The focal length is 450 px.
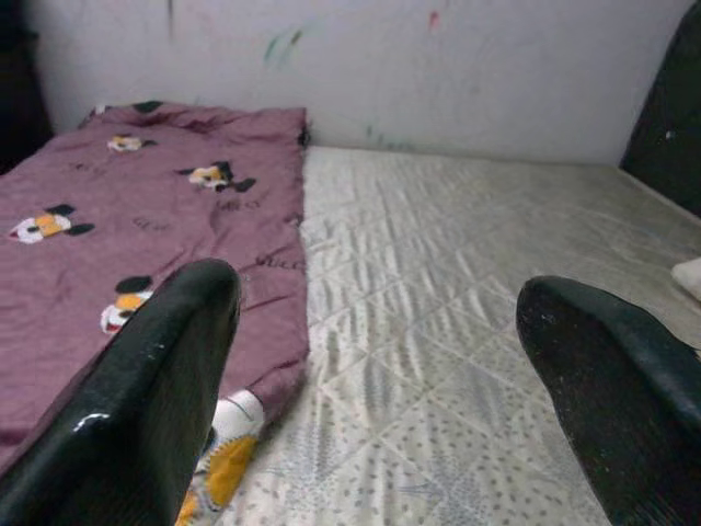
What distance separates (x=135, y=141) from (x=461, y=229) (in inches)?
35.01

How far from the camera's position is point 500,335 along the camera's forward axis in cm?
69.2

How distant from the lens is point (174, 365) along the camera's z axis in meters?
0.067

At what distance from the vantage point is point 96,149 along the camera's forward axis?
1117 millimetres

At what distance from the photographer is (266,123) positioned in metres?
1.278

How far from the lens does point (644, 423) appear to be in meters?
0.063

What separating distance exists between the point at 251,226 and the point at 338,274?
0.215 m

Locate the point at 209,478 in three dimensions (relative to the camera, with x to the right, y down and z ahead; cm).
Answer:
(-13.7, 21.0, 42.3)

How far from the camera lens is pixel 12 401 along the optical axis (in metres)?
0.489

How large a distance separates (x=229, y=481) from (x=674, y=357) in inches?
17.94

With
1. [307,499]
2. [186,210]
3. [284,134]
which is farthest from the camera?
[284,134]

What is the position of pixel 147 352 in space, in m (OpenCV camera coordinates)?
(-0.030, 0.013, 0.064)

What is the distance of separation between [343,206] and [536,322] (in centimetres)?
94.8

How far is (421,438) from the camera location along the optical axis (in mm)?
520

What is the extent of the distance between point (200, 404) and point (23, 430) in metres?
0.499

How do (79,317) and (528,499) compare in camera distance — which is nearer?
(528,499)

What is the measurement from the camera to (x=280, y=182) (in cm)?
106.2

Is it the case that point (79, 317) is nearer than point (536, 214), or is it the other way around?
point (79, 317)

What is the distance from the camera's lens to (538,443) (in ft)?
1.733

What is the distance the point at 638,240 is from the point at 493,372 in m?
0.660

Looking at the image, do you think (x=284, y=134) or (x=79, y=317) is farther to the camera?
(x=284, y=134)

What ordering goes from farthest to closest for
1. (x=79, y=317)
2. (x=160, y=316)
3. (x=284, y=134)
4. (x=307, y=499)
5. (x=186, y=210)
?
(x=284, y=134) > (x=186, y=210) > (x=79, y=317) > (x=307, y=499) > (x=160, y=316)

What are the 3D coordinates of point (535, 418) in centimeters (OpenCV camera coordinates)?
(23.4, 20.1, 56.1)
